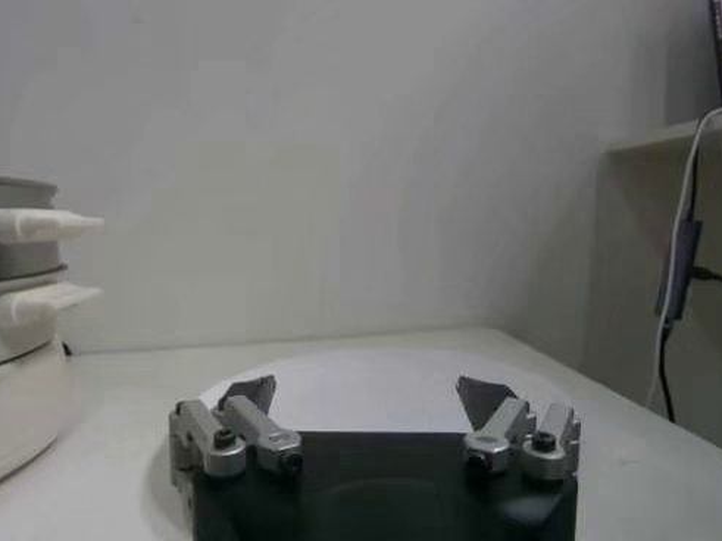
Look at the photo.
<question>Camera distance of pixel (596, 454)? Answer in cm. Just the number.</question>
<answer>36.5</answer>
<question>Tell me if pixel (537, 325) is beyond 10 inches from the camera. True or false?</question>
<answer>true</answer>
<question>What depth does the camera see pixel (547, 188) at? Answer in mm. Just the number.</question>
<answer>774</answer>
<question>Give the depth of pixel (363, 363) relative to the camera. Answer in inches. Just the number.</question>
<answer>23.2</answer>
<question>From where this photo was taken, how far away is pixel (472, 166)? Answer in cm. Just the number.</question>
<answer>75.1</answer>
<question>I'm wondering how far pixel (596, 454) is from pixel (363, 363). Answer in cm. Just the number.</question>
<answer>28.4</answer>
